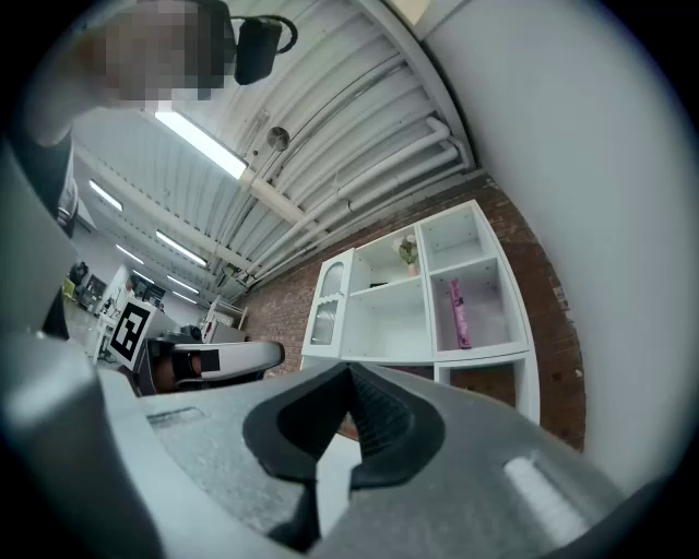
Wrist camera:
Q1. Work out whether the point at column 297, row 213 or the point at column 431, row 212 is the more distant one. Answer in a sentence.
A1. For the point at column 297, row 213 versus the point at column 431, row 212, the deeper object is the point at column 297, row 213.

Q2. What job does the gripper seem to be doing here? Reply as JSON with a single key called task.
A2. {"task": "moving a gripper near a cabinet, perhaps to handle something in or on it"}

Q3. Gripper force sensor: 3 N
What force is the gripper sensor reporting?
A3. 3 N

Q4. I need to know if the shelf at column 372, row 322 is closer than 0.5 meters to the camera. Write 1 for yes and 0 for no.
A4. 0

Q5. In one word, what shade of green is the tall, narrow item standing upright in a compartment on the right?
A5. Pink

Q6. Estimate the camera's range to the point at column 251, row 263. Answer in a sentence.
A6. The camera is separated from the point at column 251, row 263 by 3.48 meters.

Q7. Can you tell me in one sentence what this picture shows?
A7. A wide-angle view from behind a gripper shows a white cabinet with open compartments against a brick wall, in a room with a ribbed ceiling and long strip lights.

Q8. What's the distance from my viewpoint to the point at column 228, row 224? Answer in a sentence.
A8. The depth of the point at column 228, row 224 is 2.52 meters.

